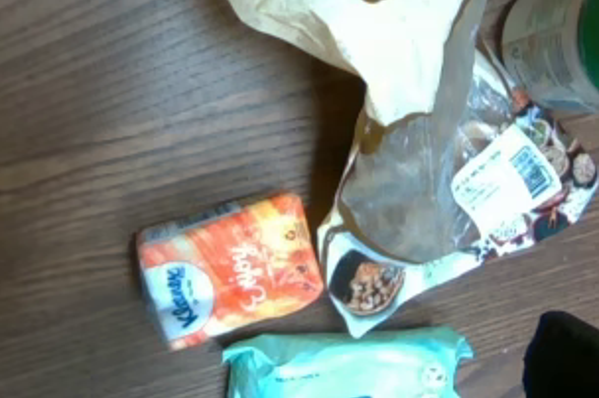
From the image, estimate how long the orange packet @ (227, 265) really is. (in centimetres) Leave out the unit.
7.6
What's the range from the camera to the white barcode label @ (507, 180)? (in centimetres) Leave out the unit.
29.4
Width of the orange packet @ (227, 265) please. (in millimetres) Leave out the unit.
52
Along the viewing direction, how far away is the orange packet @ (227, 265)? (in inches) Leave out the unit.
11.1
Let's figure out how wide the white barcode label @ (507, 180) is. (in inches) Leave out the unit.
1.3
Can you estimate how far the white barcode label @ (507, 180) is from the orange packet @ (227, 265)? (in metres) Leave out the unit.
0.135
